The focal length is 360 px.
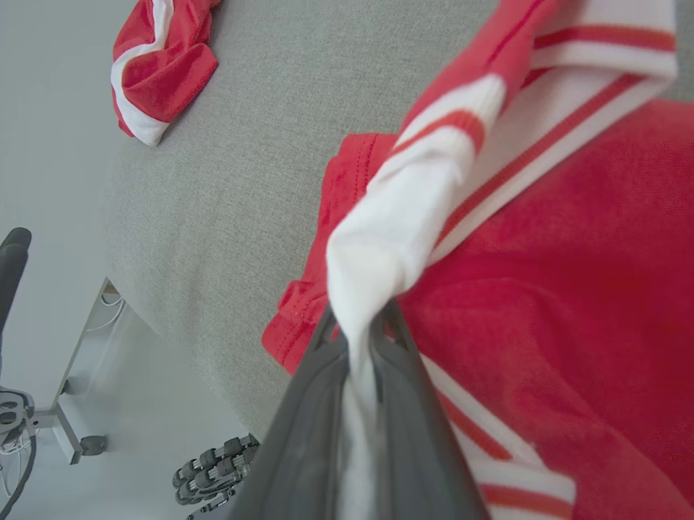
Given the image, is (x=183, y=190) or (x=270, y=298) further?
(x=183, y=190)

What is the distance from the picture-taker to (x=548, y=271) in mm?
115

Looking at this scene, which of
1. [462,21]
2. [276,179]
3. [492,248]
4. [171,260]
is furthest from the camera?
[171,260]

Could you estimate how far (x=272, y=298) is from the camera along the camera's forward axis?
22.4 cm

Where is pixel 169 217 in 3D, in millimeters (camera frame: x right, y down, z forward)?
(-159, -39, 325)

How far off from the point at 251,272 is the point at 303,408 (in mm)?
184

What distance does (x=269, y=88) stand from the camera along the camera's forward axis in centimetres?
26.6

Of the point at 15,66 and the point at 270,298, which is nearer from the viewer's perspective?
the point at 270,298

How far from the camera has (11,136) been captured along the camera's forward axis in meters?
0.74

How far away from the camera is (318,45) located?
0.807 feet

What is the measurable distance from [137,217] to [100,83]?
64.4 cm

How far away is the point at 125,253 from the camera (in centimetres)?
37.7

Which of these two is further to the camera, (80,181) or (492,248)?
(80,181)

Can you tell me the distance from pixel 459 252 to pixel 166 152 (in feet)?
1.08

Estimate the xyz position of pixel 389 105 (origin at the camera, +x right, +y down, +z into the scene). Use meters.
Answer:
(0.023, -0.086, 0.194)

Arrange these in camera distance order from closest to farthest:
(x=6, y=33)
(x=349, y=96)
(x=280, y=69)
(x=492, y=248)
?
(x=492, y=248) → (x=349, y=96) → (x=280, y=69) → (x=6, y=33)

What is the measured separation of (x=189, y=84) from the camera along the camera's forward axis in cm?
31.3

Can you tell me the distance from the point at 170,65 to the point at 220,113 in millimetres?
59

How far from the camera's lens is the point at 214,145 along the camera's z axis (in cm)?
29.6

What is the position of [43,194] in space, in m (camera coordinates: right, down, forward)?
(-0.681, -0.147, 0.816)

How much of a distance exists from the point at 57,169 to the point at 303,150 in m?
0.88

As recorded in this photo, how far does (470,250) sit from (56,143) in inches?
39.04

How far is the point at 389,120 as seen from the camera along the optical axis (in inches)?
7.54
